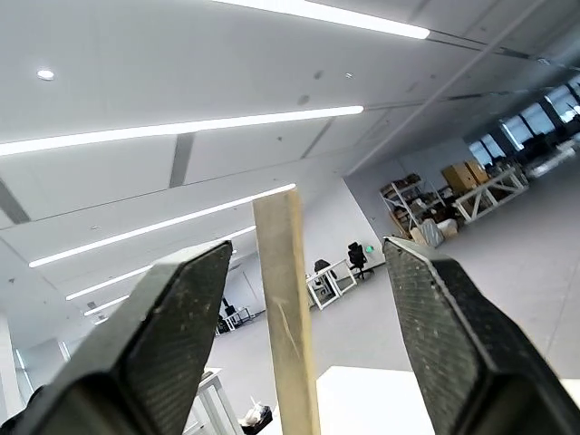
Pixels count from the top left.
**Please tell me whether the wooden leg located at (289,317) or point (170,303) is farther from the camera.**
The wooden leg located at (289,317)

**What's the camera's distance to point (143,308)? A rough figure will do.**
59 mm

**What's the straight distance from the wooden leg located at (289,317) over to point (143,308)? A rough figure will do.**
48 mm

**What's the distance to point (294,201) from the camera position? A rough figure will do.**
89 mm

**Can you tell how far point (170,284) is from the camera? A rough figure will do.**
64 mm

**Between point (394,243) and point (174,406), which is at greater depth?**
Point (394,243)

